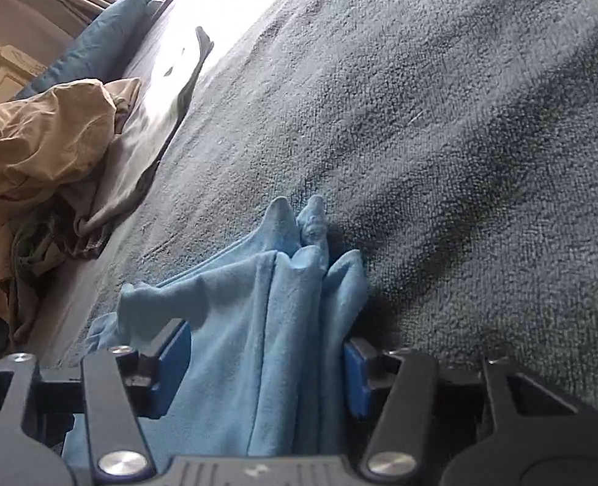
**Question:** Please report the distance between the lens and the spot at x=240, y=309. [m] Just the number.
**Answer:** 0.175

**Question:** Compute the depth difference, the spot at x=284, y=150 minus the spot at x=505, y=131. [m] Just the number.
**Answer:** 0.111

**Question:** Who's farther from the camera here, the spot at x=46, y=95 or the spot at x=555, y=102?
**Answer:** spot at x=46, y=95

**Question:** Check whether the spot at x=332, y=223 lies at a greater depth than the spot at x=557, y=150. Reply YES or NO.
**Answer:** YES

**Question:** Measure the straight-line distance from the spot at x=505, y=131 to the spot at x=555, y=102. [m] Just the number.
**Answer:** 0.019

